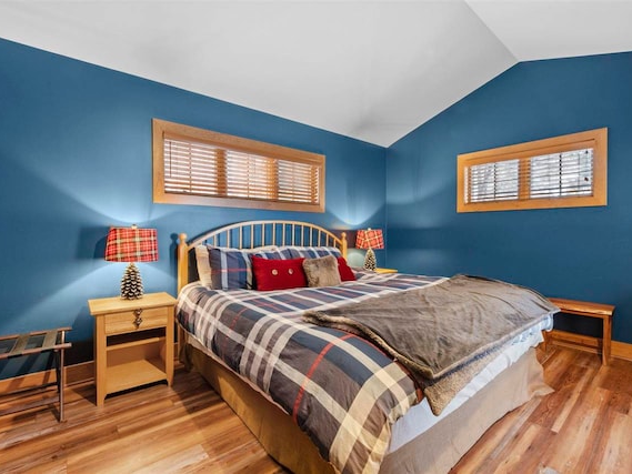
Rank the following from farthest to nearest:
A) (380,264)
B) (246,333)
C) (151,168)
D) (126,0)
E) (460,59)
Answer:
(380,264)
(460,59)
(151,168)
(126,0)
(246,333)

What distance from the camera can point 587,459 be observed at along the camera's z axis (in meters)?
1.58

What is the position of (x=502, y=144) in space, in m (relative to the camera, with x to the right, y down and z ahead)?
(2.14, -1.06, 3.65)

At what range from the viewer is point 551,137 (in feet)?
10.9

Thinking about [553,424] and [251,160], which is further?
[251,160]

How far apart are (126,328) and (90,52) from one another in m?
2.03

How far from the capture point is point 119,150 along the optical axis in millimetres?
2509

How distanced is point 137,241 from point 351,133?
2.97m

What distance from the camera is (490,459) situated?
5.09ft

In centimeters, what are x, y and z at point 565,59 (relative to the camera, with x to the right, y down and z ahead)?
(251, -179, 321)

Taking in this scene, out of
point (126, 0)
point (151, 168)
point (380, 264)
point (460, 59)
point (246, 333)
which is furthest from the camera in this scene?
point (380, 264)

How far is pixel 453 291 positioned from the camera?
2.16m

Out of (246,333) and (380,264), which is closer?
(246,333)

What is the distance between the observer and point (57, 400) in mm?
1830

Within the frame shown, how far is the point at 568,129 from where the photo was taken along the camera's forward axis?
3203 mm

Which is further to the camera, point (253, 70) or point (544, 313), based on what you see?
point (253, 70)

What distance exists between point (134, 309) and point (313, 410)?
1.52m

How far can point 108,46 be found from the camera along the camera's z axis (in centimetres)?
226

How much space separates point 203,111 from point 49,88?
3.71 feet

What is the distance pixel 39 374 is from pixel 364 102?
385 cm

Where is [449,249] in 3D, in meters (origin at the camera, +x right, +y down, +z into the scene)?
(1.73, 0.16, 4.12)

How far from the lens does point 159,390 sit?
2192 mm

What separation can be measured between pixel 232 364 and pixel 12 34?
2619 millimetres
